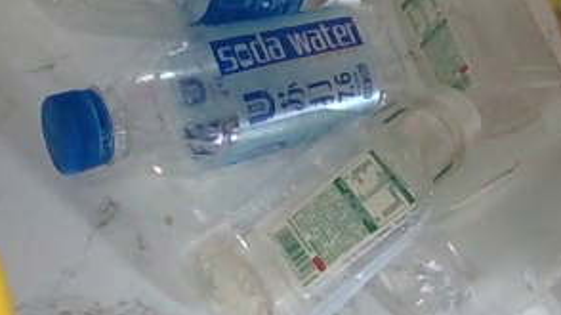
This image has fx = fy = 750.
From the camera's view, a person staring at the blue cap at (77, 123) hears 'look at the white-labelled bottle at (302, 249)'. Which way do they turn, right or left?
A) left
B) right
B
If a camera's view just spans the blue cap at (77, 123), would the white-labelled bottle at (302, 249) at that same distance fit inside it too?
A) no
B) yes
A
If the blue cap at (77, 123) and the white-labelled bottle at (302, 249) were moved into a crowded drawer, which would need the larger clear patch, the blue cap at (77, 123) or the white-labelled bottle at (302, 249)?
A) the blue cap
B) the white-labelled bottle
B
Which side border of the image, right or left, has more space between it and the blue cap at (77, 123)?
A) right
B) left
A
